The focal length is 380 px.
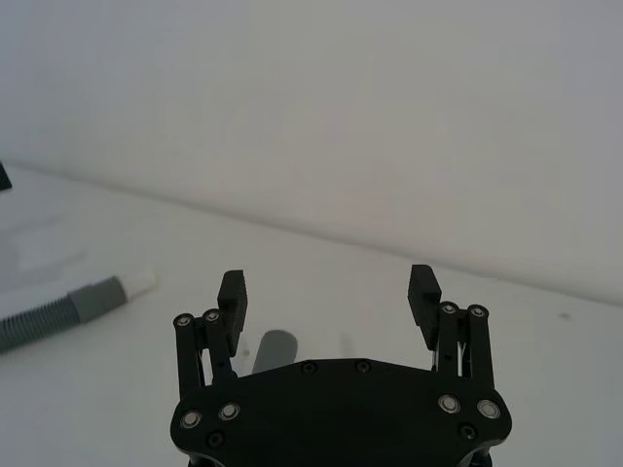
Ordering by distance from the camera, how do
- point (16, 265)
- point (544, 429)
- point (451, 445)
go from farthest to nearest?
point (16, 265), point (544, 429), point (451, 445)

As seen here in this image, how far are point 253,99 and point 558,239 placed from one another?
322mm

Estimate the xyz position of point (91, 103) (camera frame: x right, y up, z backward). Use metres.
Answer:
(-0.262, 0.154, -0.448)

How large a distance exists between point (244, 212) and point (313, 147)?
12.5 cm

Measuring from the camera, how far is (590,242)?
0.346 metres

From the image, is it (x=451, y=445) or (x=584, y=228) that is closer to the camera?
(x=451, y=445)

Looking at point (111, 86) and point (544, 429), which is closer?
point (544, 429)

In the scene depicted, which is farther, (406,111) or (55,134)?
(55,134)

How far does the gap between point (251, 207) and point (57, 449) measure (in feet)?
0.938

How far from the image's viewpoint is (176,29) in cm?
37.2

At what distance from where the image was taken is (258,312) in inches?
13.20

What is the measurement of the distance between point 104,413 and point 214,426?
0.675ft

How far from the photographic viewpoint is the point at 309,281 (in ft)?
1.225

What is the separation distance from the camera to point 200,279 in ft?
1.204

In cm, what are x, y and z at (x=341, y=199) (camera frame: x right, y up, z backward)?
(2.9, 3.6, -40.8)

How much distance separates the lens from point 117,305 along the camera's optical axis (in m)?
0.327

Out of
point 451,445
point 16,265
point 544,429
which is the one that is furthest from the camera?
point 16,265

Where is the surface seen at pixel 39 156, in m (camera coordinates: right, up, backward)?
(-0.377, 0.106, -0.521)

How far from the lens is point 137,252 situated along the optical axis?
0.398m

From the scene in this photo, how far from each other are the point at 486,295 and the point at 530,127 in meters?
0.157

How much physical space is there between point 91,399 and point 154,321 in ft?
0.241

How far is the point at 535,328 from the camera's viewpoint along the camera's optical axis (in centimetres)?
33.5

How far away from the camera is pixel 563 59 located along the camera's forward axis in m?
0.283
